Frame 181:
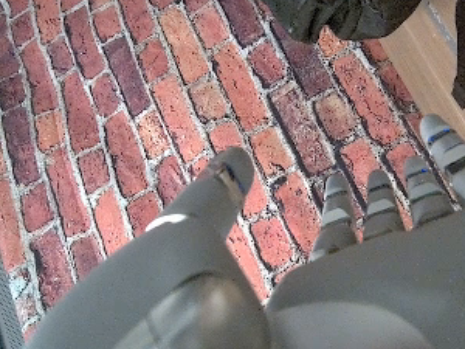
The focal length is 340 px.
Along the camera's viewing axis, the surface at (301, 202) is 24 inches out.
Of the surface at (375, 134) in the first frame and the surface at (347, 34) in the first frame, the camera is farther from the surface at (375, 134) in the first frame.
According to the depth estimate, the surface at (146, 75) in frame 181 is 32 inches from the camera.
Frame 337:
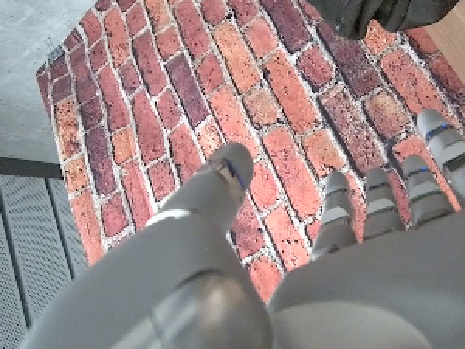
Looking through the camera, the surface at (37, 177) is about 73 inches away.
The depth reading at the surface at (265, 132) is 28 inches.
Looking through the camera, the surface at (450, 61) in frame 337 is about 20 inches away.
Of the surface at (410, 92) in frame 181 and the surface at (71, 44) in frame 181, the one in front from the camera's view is the surface at (410, 92) in frame 181.
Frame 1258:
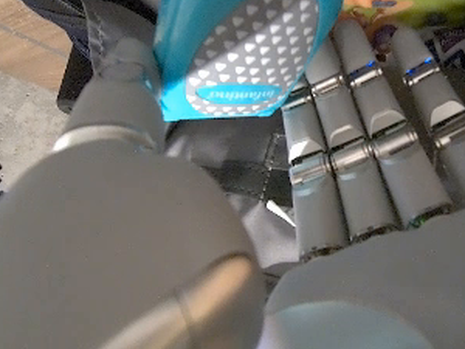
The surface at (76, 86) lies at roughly 18 inches from the camera.
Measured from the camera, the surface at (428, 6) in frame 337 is 11 inches away.
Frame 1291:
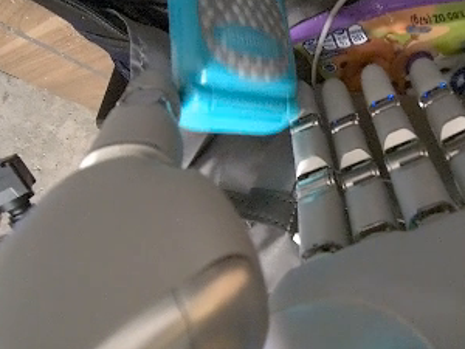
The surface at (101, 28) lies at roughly 10 inches from the camera.
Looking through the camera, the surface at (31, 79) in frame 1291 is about 31 inches away.
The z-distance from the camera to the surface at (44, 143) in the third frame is 34 inches.
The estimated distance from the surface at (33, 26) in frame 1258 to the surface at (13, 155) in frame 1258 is 13 inches.
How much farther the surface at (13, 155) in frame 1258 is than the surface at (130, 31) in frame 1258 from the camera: 24 inches.
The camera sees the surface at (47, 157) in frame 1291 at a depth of 33 inches.
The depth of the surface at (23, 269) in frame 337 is 63 inches.
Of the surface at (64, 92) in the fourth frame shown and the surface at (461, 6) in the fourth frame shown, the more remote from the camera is the surface at (64, 92) in the fourth frame shown.
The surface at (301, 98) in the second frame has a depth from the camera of 27 inches.
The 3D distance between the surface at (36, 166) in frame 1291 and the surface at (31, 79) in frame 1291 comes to 6 inches.
